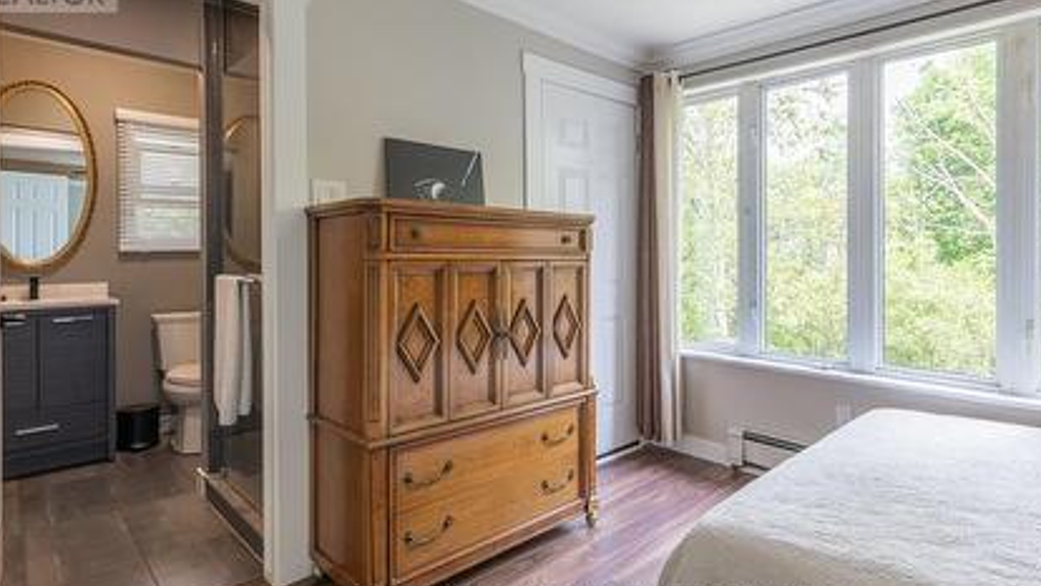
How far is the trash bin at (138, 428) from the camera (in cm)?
356.4
